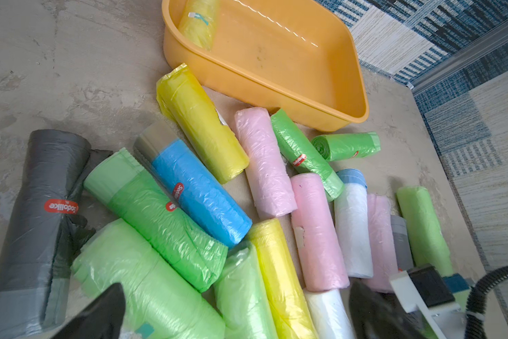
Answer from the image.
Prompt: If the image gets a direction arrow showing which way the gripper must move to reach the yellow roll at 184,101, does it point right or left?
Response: left

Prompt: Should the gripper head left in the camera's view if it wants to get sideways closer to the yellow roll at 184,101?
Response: yes

